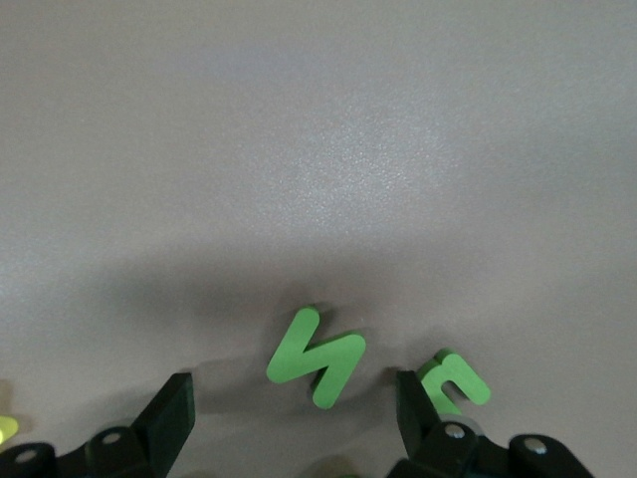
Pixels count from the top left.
**What's the left-right and up-down distance between where the gripper is pointing and the green letter seen at column 317, row 356?**
0.009 m to the right, 0.019 m up

